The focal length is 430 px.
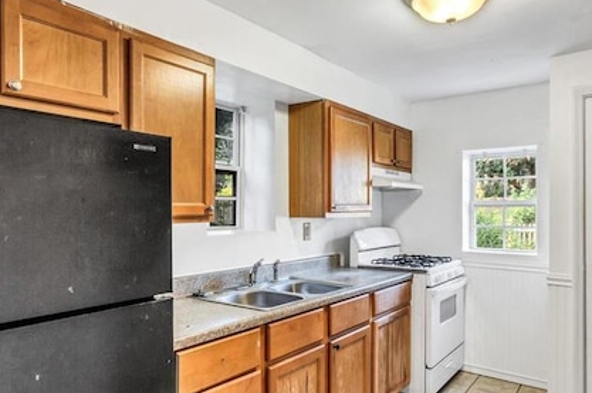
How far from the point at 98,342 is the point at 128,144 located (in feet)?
1.84

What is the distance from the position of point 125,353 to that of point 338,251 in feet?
7.80

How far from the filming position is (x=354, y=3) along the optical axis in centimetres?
206

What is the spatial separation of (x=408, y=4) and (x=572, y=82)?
138 cm

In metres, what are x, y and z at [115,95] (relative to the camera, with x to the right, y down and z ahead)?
(-0.68, -0.38, 1.65)

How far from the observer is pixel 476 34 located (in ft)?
7.86

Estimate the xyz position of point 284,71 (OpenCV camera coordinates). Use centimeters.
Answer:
(-6, -71, 248)

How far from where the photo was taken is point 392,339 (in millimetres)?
2853

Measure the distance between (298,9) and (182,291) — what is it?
1.54m

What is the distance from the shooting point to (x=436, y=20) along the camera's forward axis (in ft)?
6.45

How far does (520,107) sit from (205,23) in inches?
101

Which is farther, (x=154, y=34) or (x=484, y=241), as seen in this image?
(x=484, y=241)

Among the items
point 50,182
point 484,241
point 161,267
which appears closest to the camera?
point 50,182

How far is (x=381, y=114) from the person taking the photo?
3.45 meters

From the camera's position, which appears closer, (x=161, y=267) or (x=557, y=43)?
(x=161, y=267)

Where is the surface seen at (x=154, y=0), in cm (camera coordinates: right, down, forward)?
(-59, -81, 183)

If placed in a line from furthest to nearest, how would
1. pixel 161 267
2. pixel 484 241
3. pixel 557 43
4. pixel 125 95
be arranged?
pixel 484 241
pixel 557 43
pixel 125 95
pixel 161 267

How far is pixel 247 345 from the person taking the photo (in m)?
1.80

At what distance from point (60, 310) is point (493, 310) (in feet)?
10.8

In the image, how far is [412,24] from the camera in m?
2.29

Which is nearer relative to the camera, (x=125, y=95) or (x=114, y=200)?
(x=114, y=200)

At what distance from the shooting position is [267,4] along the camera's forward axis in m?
2.08

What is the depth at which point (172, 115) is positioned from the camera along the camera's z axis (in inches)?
73.6
